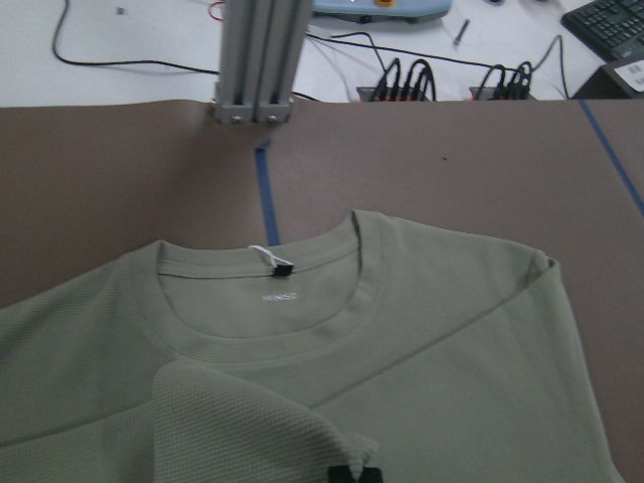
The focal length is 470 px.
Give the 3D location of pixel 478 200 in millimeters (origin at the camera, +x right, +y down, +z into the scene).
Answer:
(151, -42, 453)

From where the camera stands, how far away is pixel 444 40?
29.29 inches

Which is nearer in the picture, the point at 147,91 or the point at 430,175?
the point at 430,175

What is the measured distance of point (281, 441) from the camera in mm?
178

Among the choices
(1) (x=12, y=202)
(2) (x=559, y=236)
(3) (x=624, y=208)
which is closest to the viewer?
(1) (x=12, y=202)

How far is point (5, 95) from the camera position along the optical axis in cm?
51.9

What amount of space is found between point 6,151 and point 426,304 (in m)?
0.36

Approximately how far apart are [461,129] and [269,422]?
0.41 metres

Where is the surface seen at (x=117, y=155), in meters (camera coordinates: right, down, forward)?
(-0.171, -0.074, 0.390)

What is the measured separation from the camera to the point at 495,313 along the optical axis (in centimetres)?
39.4

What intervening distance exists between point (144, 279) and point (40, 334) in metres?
0.07

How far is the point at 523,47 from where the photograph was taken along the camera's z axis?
2.572ft

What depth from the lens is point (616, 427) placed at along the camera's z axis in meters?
0.37

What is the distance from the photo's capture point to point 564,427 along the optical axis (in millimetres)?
355

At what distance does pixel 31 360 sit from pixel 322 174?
0.27m

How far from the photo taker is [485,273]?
0.41 metres

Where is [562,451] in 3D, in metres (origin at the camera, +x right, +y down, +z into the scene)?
(0.178, 0.153, 0.345)

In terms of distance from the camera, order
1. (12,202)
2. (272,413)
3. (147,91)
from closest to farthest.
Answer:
(272,413) < (12,202) < (147,91)

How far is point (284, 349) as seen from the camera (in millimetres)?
340

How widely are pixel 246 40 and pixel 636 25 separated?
0.86m

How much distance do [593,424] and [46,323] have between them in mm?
408

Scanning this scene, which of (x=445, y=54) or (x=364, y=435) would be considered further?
(x=445, y=54)

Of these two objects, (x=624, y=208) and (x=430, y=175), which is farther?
(x=624, y=208)
